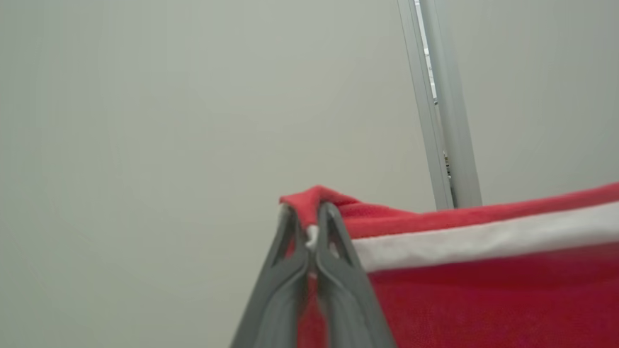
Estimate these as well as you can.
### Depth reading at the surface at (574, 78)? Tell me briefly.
55.4 centimetres or so.

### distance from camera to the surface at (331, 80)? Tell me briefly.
Maybe 55.7 centimetres.

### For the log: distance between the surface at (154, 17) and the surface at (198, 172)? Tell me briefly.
That's roughly 25.6 centimetres.

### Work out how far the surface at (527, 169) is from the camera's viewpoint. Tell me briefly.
About 54.6 centimetres.

